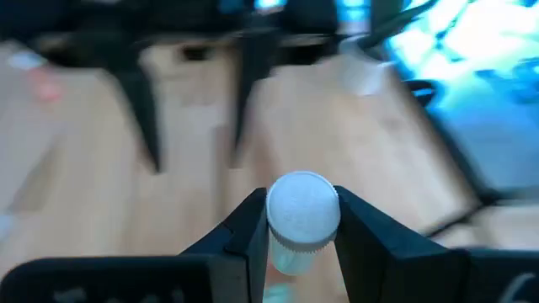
Estimate the white cap @ [301, 199]'s real width, not how big it looks in the image. Tell me briefly.
Answer: Close to 0.023 metres.
Where along the depth axis is the white cap @ [301, 199], counting from the camera? Tell me briefly.
Answer: Maybe 0.090 metres.
